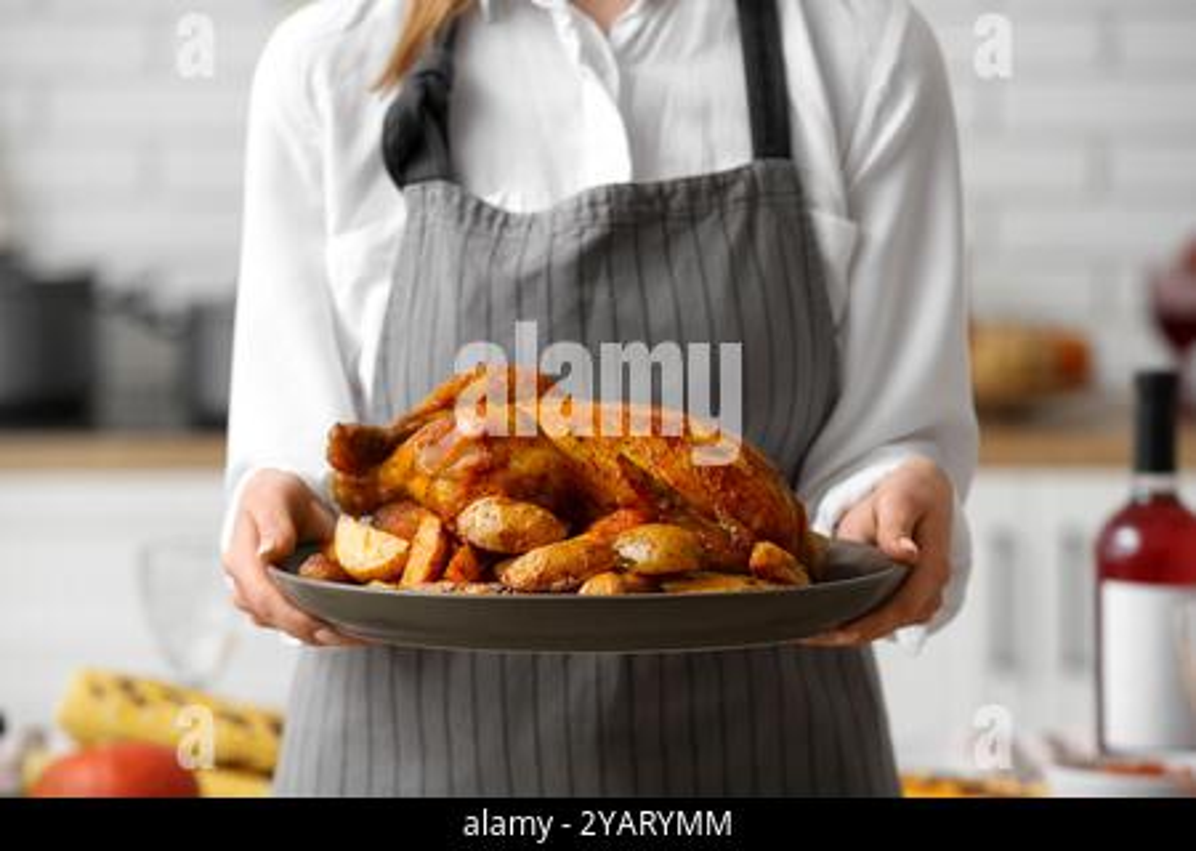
Query: Estimate the physical length of the dark gray plate from the picture.
a. 0.28 meters
b. 0.46 meters
Result: a
Query: Which object, the roasted potato wedge at (556, 565) or the red apple, has the longer longest side?
a. the roasted potato wedge
b. the red apple
Result: b
Query: Tell me the distance between the wine glass at (187, 607) and the roasted potato wedge at (556, 565).
a. 0.13 meters
b. 0.73 meters
c. 0.41 meters
d. 0.23 meters
Result: b
Query: What's your best estimate of how long the roasted turkey is?
a. 0.07 meters
b. 0.25 meters
c. 0.13 meters
Result: b
